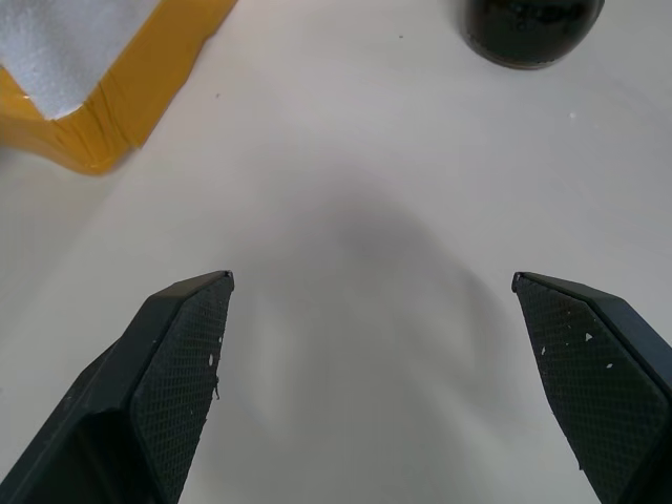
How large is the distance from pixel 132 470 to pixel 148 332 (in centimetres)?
2.1

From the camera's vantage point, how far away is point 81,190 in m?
0.155

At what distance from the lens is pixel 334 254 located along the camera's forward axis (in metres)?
0.141

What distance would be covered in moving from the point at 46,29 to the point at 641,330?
16.8 cm

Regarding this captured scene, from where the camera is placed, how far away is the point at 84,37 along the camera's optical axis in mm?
133

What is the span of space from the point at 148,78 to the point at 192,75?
0.83 inches

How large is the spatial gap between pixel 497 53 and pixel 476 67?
0.049ft

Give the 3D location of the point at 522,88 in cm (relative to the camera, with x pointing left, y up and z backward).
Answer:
(-7.3, 6.5, -16.2)

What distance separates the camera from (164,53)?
16.6 centimetres

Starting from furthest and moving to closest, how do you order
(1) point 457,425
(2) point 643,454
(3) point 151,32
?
(3) point 151,32
(1) point 457,425
(2) point 643,454

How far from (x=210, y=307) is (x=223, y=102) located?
0.110 meters

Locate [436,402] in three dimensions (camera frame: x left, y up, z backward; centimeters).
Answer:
(-3.0, -4.4, -12.3)

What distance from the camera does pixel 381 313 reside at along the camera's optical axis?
0.133 metres

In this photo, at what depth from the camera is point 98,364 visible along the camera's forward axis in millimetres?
64

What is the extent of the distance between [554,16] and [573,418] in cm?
15.5

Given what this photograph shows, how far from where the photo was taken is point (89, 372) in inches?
2.49

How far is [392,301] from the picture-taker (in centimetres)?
13.4

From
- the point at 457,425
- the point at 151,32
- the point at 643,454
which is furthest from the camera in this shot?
the point at 151,32

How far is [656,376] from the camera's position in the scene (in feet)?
0.197

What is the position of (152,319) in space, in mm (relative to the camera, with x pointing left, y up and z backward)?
(31, -11, -70)

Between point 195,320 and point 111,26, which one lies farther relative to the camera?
point 111,26

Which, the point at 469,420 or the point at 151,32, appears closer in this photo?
the point at 469,420
